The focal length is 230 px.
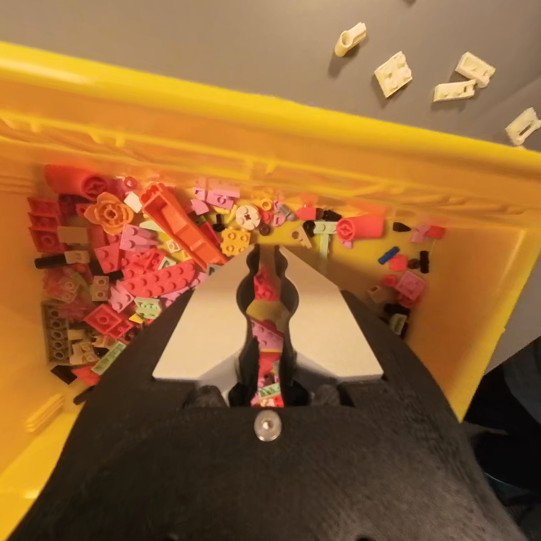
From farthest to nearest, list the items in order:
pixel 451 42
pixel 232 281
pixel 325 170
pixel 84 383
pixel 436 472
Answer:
pixel 84 383 > pixel 451 42 > pixel 232 281 > pixel 325 170 > pixel 436 472

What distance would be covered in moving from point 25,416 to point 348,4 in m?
0.319

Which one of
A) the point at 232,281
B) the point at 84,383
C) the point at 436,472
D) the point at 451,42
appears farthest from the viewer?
the point at 84,383

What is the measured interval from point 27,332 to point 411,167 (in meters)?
0.219

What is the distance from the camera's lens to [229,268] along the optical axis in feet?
0.356

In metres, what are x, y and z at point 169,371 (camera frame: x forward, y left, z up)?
(0.065, 0.029, -0.029)

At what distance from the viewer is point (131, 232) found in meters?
0.136

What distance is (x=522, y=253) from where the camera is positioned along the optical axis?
118 millimetres

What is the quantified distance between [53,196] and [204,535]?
0.587 feet

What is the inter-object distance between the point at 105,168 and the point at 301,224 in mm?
113

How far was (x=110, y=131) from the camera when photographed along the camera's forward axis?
0.065 meters

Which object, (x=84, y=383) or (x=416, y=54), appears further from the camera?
(x=84, y=383)

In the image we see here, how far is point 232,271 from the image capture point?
106 millimetres

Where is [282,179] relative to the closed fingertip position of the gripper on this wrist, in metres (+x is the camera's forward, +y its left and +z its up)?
(-0.061, -0.005, 0.022)

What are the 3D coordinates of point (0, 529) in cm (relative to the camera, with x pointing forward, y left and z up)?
(12.0, 14.3, -13.7)

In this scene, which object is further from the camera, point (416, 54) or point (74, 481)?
point (416, 54)

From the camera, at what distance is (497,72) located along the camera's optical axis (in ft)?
0.456

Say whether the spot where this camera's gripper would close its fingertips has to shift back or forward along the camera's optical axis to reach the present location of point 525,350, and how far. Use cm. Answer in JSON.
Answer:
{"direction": "forward", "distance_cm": 12.2}

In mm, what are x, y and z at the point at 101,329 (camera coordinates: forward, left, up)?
(150, 112, -39)

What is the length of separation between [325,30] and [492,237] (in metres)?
0.151

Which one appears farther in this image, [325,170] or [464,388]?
[464,388]

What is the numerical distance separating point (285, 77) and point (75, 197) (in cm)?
14.3

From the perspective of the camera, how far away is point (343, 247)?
0.160 metres

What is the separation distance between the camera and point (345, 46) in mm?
123

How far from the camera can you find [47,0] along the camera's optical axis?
0.379 feet

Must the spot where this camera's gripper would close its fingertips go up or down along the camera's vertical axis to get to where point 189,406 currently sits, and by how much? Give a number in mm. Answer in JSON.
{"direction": "down", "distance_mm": 50}

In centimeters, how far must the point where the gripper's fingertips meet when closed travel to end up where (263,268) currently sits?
1.5
